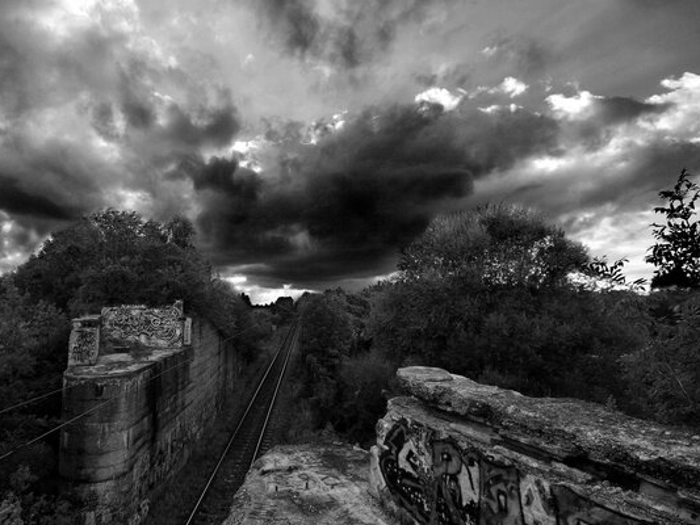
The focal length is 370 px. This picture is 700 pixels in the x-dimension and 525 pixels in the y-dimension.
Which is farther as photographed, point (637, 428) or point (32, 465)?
point (32, 465)

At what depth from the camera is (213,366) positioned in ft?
63.3

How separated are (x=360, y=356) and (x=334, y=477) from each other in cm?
1447

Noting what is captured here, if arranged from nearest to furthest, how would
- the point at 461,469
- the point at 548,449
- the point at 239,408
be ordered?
the point at 548,449 < the point at 461,469 < the point at 239,408

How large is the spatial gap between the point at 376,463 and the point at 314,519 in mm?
1392

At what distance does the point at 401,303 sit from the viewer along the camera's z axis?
15.9m

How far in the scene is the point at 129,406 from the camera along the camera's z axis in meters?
9.83

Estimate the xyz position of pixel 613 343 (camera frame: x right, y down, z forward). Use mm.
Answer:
(9951, 3055, 14072)

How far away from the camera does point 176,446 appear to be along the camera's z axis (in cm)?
1337

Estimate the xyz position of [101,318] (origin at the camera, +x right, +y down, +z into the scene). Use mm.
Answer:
(-9170, 2074, 13576)

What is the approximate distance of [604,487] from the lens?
11.3 feet

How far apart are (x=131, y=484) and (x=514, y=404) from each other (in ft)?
34.2

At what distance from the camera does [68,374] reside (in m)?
9.64

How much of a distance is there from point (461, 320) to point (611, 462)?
11165 mm

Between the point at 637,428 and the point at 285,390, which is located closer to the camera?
the point at 637,428

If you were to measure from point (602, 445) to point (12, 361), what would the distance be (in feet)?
41.1

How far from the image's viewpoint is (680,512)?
301cm

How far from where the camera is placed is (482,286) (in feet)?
48.9

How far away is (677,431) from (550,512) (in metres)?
1.59

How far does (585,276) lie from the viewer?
15.0 metres

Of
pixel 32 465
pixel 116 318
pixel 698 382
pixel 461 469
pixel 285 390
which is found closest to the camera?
pixel 461 469

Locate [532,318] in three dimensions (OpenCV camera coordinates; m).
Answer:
(6.68, 2.05, 13.61)

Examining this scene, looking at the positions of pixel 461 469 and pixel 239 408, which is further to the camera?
pixel 239 408
